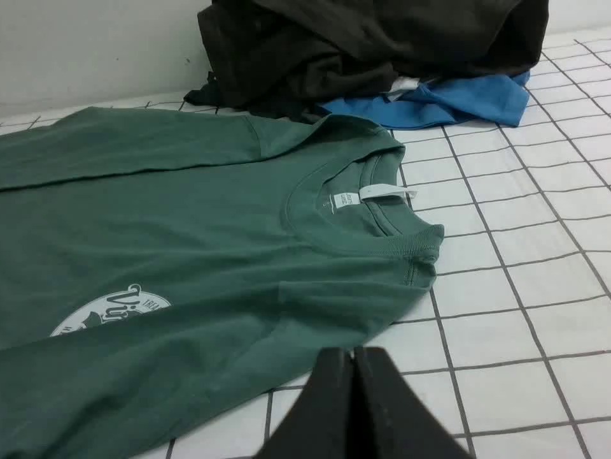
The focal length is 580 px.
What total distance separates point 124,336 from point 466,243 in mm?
228

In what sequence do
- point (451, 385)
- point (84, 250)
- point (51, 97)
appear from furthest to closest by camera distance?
point (51, 97)
point (84, 250)
point (451, 385)

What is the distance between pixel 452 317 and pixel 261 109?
1.264 feet

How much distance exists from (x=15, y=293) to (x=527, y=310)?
1.130 ft

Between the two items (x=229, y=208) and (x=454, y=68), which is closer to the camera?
(x=229, y=208)

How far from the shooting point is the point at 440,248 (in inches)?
15.30

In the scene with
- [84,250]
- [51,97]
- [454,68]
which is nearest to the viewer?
[84,250]

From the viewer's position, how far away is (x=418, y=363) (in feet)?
1.007

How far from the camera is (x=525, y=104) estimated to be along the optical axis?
533mm

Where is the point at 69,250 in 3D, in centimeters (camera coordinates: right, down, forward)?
(-17.9, 1.6, 45.1)

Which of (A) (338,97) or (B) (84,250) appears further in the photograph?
(A) (338,97)

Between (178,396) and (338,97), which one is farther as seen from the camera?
(338,97)

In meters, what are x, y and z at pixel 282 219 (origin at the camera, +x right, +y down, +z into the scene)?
(-0.018, -0.008, 0.448)

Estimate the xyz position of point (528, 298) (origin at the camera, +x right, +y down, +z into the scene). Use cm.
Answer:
(13.0, 4.0, 33.1)

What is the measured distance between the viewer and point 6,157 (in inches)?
24.65

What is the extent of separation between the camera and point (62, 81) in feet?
2.439

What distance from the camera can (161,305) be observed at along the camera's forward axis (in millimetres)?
384

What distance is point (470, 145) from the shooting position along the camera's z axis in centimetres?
50.6

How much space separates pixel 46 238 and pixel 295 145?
0.745ft

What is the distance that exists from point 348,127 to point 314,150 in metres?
0.040

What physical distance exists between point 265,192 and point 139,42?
1.115 feet

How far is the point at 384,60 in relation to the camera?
1.935ft

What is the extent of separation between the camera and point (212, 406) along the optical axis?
0.997ft
